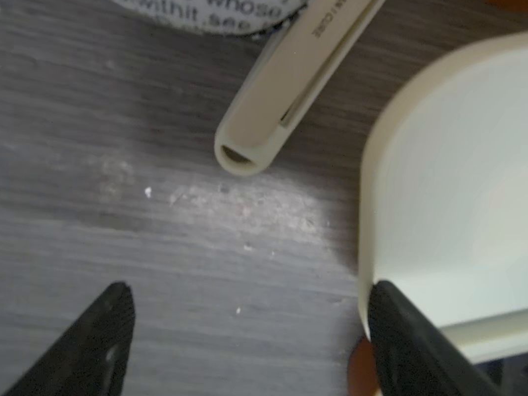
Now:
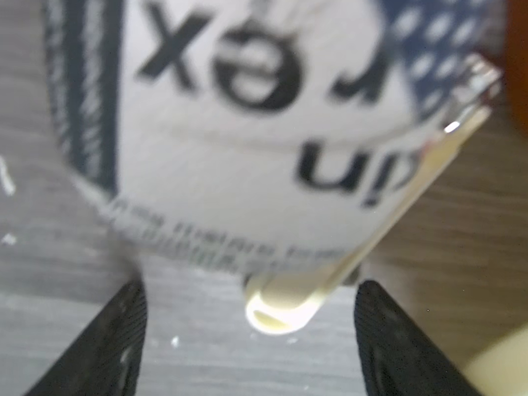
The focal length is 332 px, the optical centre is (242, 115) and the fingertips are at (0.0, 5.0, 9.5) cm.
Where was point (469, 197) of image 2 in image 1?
[421, 50]
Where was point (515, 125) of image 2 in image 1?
out of view
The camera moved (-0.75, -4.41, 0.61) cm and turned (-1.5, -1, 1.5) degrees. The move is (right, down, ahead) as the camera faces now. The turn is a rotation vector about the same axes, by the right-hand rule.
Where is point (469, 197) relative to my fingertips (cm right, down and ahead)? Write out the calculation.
Same point in image 1: (421, 50)
Lens distortion: small
Without the rotation = (421, 50) rotated by (1.5, 1, -1.5) degrees = (428, 35)
Shift in y = 35 - 197 = -162 px
Pixels from centre = 35 - 115 = -80 px
Depth = (focal length × move down - pixels from centre × move ahead) / shift = (332 × (-4.41) - (-80) × 0.61) / (-162) = (-1464.12 - (-48.8)) / (-162) = -1415.32 / (-162) = 8.7 cm
Right of the camera ≈ 6.0 cm
Down from the camera ≈ 2.0 cm
Offset = (right, down, depth) - fingertips = (6.0, 2.0, 8.7) - (0.0, 5.0, 9.5) = (6.0, -3.0, -0.8) cm
If I closed now, would that point be between the fingertips? no
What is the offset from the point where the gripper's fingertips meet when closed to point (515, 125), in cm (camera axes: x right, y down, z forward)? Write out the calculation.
Same point in image 1: out of view, so can't triangulate
Depth by eye ≈ 8.7 cm
Right of the camera = (x - centre x) × depth / focal length = (515 - 242) × 8.7 / 332 = 7.2 cm
Down from the camera = (y - centre y) × depth / focal length = (125 - 115) × 8.7 / 332 = 0.3 cm
Offset = (right, down, depth) - fingertips = (7.2, 0.3, 8.7) - (0.0, 5.0, 9.5) = (7.2, -4.7, -0.8) cm
If I closed now, would that point be between the fingertips? no
